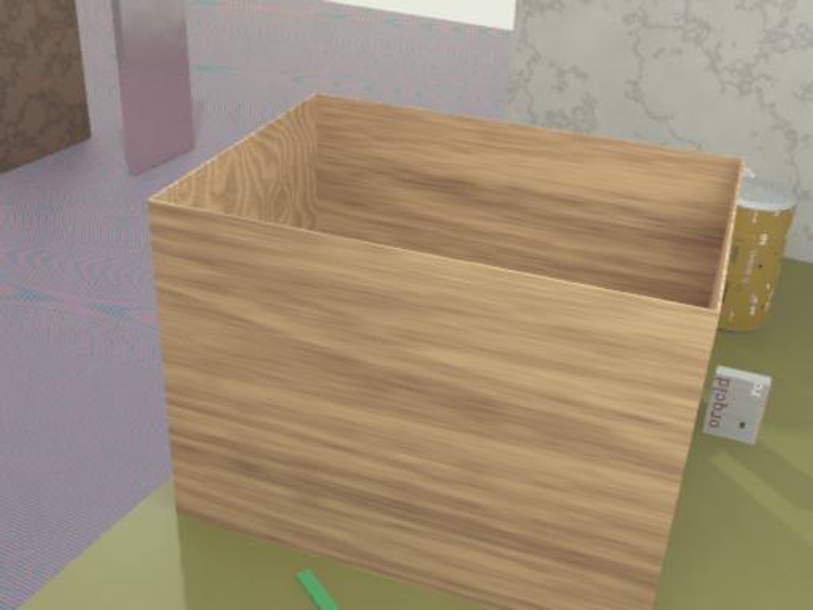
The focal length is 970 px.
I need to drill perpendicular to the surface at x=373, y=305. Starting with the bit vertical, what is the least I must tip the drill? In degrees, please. About 90 degrees
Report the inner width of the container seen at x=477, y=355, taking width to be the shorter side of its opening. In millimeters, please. About 210 mm
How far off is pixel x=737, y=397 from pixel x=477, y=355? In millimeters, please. About 293 mm
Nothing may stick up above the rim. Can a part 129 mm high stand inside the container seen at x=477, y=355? Yes
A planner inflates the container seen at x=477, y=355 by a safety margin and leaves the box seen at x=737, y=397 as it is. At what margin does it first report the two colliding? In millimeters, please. About 17 mm
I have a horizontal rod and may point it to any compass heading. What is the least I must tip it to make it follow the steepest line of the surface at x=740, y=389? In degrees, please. About 90 degrees
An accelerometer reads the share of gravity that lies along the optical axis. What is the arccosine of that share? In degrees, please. About 61 degrees
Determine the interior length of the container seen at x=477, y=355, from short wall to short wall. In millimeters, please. About 289 mm
